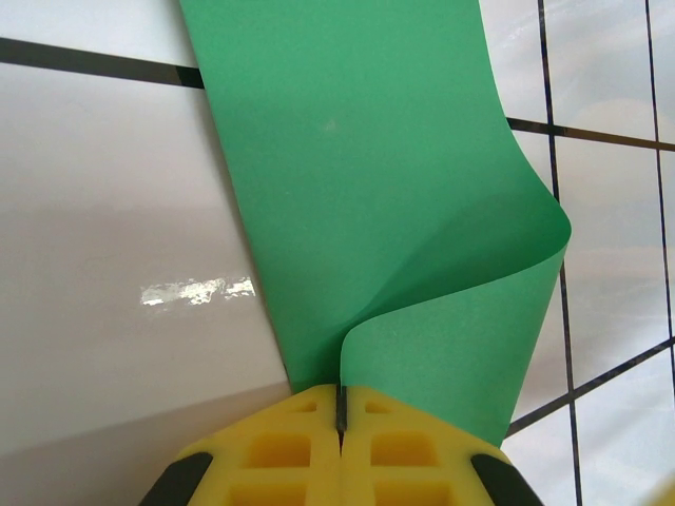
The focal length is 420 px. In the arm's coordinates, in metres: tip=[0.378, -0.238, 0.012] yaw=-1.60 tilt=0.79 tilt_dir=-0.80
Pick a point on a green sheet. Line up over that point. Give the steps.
Green sheet: at (408, 236)
Where the gripper would land: (331, 403)
Gap right in the picture ~ 0.022 m
Gap up in the picture ~ 0.041 m
Picture right, in the arm's axes = (cos(yaw), sin(yaw)) = (cos(-1.60), sin(-1.60)) = (-0.029, -1.000)
Picture up, in the arm's axes = (-sin(yaw), cos(yaw)) = (1.000, -0.029)
Move = gap right * picture right + gap up * picture up = 0.022 * (-0.029, -1.000) + 0.041 * (1.000, -0.029) = (0.040, -0.023) m
Goal = tip + move = (0.378, -0.238) + (0.040, -0.023) = (0.418, -0.261) m
Distance to move = sqrt(0.040**2 + (-0.023)**2) = 0.046 m
Lined up before moving (within 0.02 m)? 0.046 >= 0.02, so no
